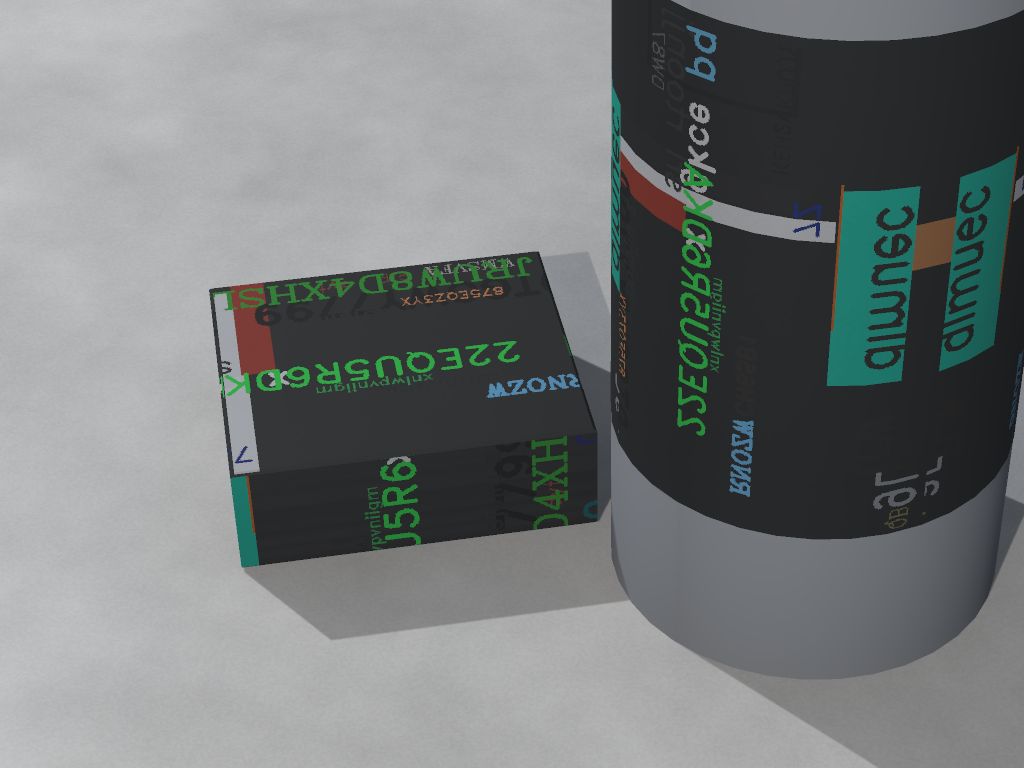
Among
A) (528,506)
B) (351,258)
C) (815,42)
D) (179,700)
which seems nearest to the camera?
(815,42)

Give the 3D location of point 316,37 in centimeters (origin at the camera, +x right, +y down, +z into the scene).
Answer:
(-6.2, -11.0, 72.8)

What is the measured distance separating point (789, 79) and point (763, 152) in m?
0.016

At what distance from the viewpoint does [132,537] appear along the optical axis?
536 millimetres

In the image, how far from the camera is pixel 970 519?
0.482m

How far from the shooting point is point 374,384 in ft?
1.753

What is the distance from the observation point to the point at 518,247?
629 millimetres

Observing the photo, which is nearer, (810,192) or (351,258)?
(810,192)

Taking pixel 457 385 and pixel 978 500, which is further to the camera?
pixel 457 385

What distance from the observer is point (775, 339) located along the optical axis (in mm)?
441

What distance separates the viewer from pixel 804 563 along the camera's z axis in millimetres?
474

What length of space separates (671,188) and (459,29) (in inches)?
12.07

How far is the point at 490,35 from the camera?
0.726m

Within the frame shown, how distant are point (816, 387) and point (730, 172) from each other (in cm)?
4.9

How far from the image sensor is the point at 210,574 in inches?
20.67

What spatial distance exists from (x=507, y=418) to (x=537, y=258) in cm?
6.5

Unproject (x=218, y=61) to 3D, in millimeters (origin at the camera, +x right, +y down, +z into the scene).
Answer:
(-92, -101, 717)

